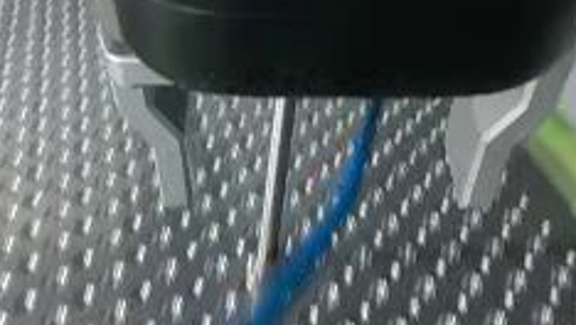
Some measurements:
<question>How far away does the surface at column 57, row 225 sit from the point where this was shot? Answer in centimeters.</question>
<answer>30.2 centimeters</answer>
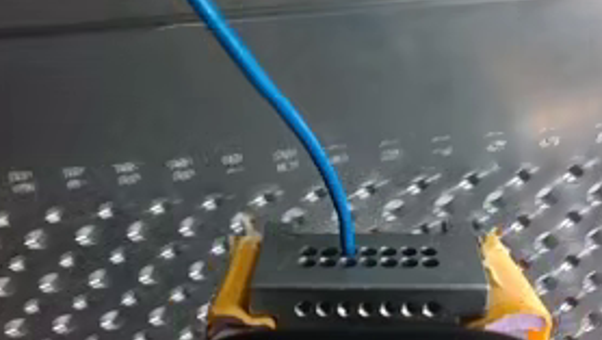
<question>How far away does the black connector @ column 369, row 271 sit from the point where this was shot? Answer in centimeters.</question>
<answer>11.3 centimeters</answer>
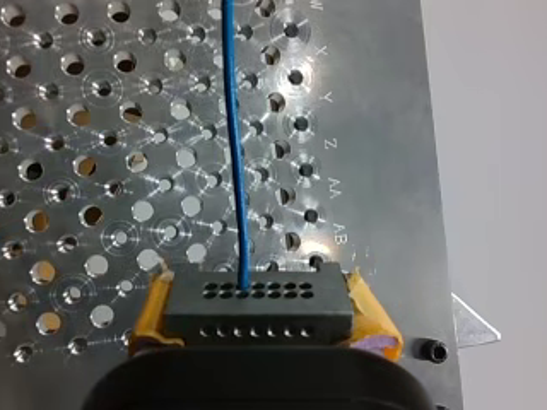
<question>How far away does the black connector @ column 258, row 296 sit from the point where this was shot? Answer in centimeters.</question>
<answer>10.5 centimeters</answer>
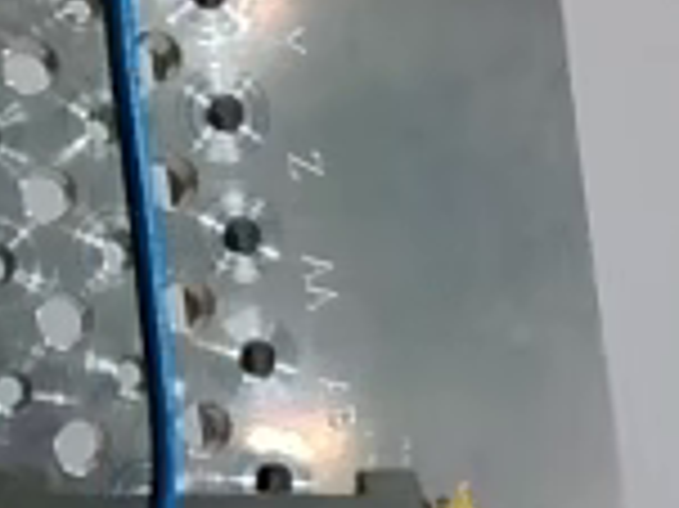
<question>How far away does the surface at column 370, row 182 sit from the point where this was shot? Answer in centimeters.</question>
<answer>22.8 centimeters</answer>
